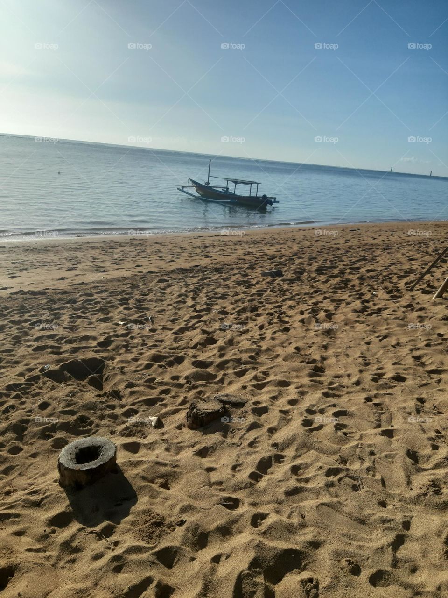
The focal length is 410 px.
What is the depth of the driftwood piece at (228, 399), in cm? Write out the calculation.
Opposite edges: (213, 398), (246, 401)
True span ≈ 37.3 cm
Apparent span = sqrt((246 - 213)^2 + (401 - 398)^2) = 33 px
Distance = focal length * true span / apparent span = 410 * 37.3 / 33 = 463.4 cm
